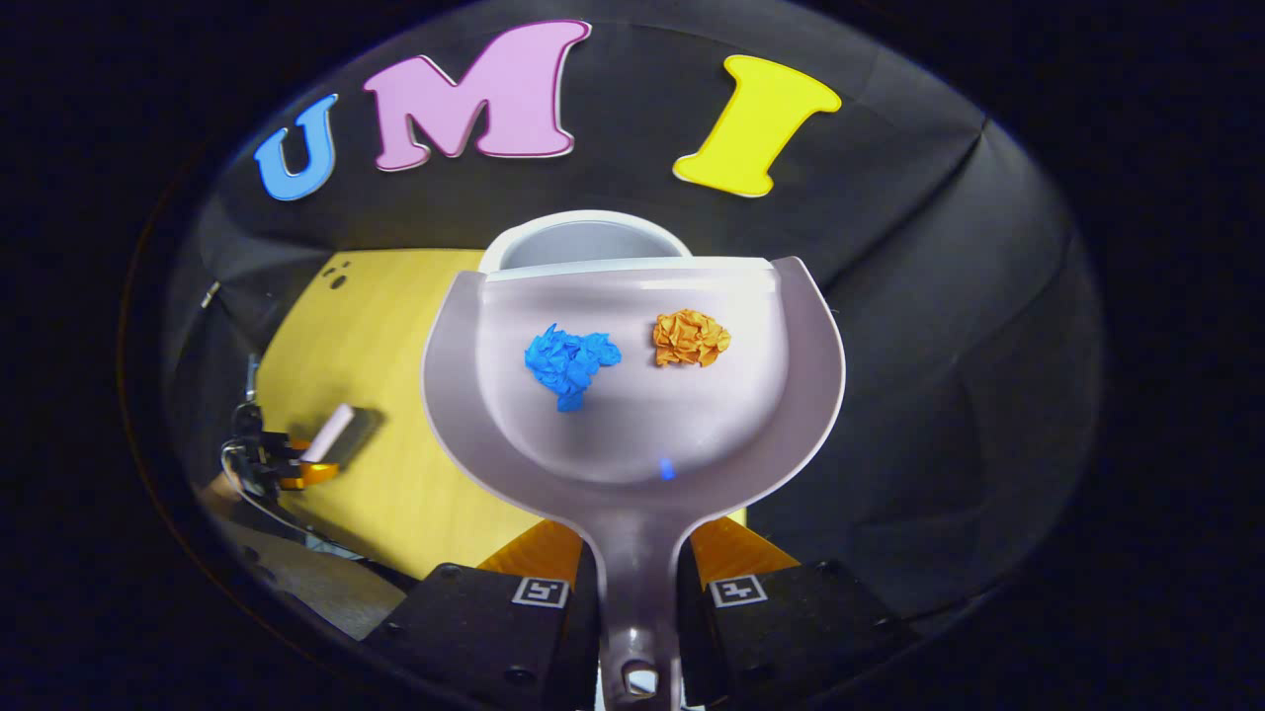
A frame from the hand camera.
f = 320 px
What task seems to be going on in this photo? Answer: Cleaning up scraps with a dustpan
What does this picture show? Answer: A gripper holds a pale dustpan carrying crumpled blue and orange pieces in front of a white bin, with large letters on a black backdrop and another gripper off to the left.
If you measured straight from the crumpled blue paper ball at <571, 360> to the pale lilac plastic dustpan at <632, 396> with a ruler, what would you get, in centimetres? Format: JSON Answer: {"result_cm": 4.0}
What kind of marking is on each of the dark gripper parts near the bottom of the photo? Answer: A black-and-white square marker
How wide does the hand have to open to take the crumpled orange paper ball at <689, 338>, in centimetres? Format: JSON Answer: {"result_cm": 4.4}
